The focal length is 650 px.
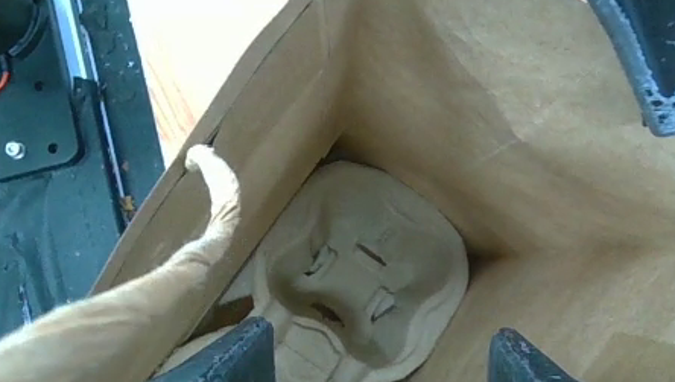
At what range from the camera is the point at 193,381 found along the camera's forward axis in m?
0.104

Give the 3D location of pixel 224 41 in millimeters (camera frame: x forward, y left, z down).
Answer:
(429, 69, -92)

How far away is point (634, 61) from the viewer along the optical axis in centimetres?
10.3

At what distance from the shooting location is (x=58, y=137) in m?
0.415

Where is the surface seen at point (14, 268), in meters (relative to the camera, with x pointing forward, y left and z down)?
(0.405, 0.191, 0.047)

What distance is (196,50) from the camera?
0.428m

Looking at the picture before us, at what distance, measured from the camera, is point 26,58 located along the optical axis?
0.425m

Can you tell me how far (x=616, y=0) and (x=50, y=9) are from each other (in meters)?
0.414

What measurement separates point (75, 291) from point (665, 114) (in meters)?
0.368

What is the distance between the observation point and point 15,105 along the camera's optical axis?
42.1 centimetres

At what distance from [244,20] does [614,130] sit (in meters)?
0.319

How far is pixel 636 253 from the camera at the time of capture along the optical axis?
0.614 feet

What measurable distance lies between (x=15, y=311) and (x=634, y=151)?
1.208 ft

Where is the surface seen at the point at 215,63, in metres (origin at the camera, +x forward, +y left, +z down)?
(0.426, 0.074, -0.078)

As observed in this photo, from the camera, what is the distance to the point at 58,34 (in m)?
0.434

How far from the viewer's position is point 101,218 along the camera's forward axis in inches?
16.22

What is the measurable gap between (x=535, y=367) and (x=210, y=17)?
37.2cm

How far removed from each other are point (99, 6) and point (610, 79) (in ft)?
1.255
